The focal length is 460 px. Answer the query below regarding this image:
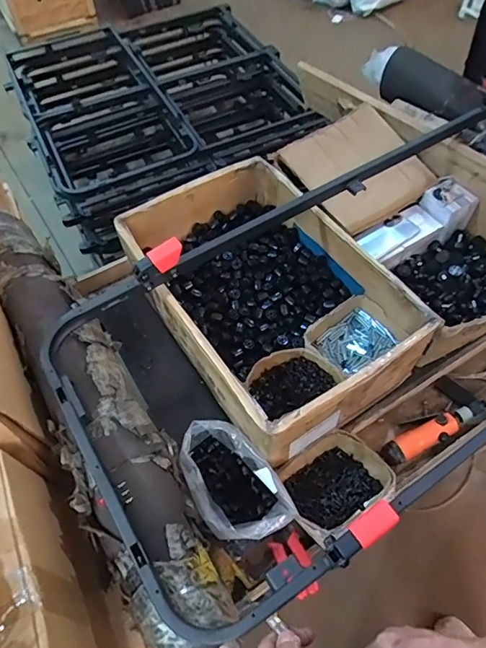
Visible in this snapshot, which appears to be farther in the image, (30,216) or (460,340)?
(30,216)

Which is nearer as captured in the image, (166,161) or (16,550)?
(16,550)

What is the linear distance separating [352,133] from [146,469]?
0.88 m

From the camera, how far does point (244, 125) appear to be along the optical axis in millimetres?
2435

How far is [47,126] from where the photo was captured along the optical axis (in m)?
1.79

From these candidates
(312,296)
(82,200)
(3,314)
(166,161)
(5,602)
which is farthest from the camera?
(166,161)

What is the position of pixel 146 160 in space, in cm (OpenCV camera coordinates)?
(-45.1, -76.6, 215.3)

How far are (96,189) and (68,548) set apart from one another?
115.5 cm

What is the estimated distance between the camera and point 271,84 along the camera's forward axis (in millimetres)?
2125

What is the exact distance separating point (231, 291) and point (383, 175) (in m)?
0.41

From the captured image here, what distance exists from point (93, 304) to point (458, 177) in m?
0.82

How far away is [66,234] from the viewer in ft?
6.66

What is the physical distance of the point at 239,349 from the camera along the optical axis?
33.99 inches

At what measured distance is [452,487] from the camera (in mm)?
1364

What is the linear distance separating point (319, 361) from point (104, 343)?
0.36 metres

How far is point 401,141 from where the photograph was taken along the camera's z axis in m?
1.05

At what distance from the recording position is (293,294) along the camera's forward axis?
0.93 metres

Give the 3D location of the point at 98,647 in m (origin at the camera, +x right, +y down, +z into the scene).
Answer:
(-0.178, 0.398, 0.565)

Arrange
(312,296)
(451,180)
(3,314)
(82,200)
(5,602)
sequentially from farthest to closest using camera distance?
1. (82,200)
2. (451,180)
3. (312,296)
4. (3,314)
5. (5,602)

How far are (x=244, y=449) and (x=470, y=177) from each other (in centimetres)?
74.9

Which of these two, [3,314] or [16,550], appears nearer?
[16,550]

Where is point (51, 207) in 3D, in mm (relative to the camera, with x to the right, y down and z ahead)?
(-906, -551, 2174)

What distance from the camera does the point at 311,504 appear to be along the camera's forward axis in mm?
728
